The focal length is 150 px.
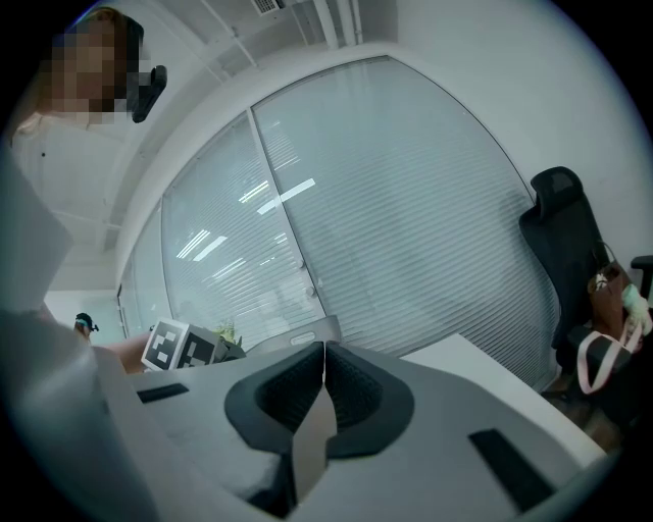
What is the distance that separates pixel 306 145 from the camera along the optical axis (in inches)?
23.49

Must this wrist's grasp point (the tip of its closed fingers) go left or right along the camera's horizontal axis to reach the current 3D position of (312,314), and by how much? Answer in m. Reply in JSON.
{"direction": "left", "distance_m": 0.046}

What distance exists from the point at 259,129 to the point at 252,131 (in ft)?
0.140

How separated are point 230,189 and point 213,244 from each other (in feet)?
1.006

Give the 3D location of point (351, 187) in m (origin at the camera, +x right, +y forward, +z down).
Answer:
(0.092, 0.541, -0.285)

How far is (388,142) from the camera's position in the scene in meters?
0.514

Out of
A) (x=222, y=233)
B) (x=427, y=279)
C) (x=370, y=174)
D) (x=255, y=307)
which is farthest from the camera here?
(x=222, y=233)

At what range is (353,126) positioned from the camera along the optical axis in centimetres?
55.1

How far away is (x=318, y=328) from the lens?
17.35 inches

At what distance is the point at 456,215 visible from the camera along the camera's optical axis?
44.8 cm

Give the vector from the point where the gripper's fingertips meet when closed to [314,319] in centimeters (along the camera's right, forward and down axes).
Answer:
(-3.8, 43.7, 15.6)

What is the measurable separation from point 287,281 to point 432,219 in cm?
58.1

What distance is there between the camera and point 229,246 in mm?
671

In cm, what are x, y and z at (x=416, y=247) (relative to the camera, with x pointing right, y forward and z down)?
(30.5, 47.9, -5.3)

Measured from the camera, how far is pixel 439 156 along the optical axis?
18.30 inches

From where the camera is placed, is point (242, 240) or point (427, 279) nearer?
point (427, 279)

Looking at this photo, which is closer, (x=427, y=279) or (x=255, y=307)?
(x=427, y=279)

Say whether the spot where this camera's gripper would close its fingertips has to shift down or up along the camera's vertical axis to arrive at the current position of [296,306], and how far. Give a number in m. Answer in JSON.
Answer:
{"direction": "down", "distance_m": 0.114}

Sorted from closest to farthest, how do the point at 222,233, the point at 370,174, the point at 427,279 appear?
the point at 427,279
the point at 370,174
the point at 222,233

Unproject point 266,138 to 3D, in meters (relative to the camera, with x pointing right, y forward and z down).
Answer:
(-0.321, 0.659, -0.665)

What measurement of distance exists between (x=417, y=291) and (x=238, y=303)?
740 millimetres

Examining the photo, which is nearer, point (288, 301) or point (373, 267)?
point (373, 267)

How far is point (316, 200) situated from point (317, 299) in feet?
1.222

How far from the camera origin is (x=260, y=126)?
26.88 inches

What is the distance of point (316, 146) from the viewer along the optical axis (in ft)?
1.918

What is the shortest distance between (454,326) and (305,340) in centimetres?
51.7

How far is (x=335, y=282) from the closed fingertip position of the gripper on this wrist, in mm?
431
